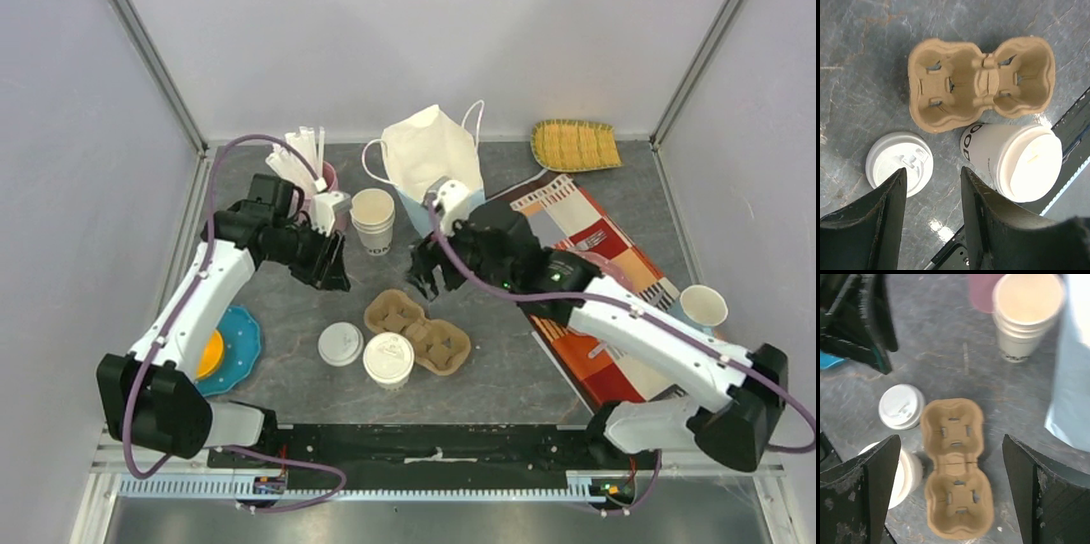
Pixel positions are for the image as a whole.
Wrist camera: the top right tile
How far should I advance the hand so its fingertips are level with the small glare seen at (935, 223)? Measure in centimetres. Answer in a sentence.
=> The small glare seen at (935, 223) lies ahead of the gripper tips, along the gripper axis, by 5.2 centimetres.
